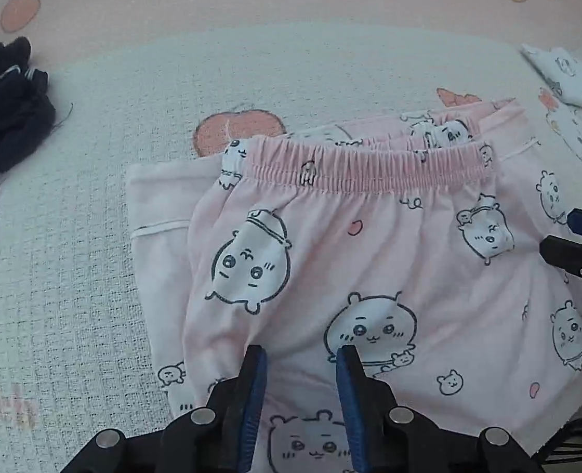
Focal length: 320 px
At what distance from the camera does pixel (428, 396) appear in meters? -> around 0.116 metres
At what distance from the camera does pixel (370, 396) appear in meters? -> around 0.082 metres
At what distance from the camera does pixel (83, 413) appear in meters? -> around 0.109 metres
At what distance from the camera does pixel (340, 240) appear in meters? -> around 0.130 metres
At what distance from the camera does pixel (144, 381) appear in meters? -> around 0.120 metres
